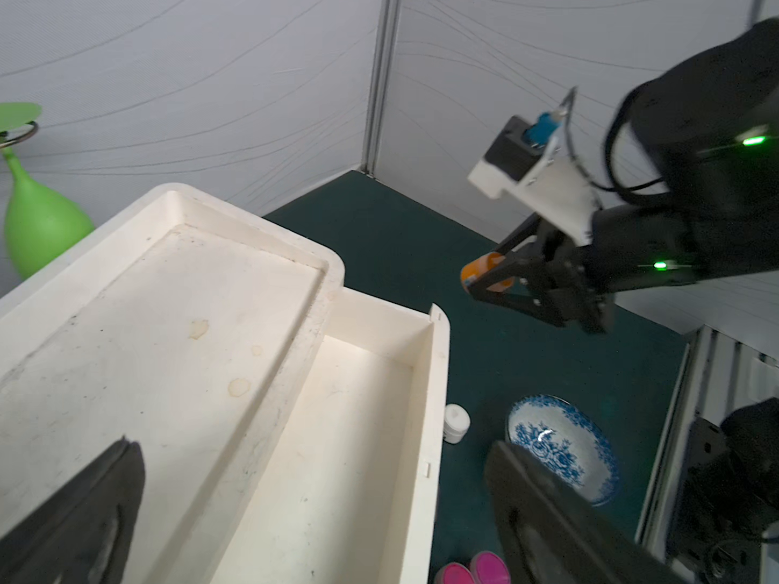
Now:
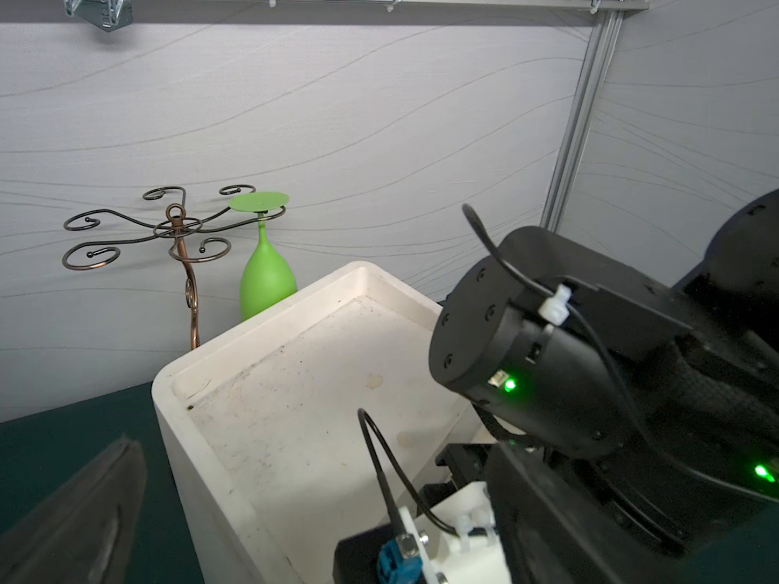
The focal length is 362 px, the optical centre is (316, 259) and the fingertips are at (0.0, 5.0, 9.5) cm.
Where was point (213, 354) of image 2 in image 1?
out of view
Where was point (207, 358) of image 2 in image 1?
out of view
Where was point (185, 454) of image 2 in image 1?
out of view
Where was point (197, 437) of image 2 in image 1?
out of view
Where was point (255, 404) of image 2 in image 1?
[35, 409]
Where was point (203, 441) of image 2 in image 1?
out of view
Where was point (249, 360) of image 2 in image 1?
[21, 351]
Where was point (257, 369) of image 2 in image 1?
[36, 359]
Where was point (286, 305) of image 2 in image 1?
[65, 262]
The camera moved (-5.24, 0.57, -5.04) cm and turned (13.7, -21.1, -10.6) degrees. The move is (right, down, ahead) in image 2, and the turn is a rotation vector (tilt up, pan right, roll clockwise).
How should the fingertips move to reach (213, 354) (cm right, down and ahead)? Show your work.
Same point in image 1: out of view, so can't triangulate
Estimated depth ≈ 30.2 cm
Right of the camera ≈ -8.6 cm
Down from the camera ≈ 7.4 cm
Offset = (right, down, depth) - fingertips = (-8.6, 7.4, 30.2) - (0.0, 5.0, 9.5) = (-8.6, 2.4, 20.7) cm
Between the fingers? no
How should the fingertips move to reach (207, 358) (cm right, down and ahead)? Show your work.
Same point in image 1: out of view, so can't triangulate
Estimated depth ≈ 29.9 cm
Right of the camera ≈ -9.0 cm
Down from the camera ≈ 7.6 cm
Offset = (right, down, depth) - fingertips = (-9.0, 7.6, 29.9) - (0.0, 5.0, 9.5) = (-9.0, 2.6, 20.4) cm
Between the fingers? no
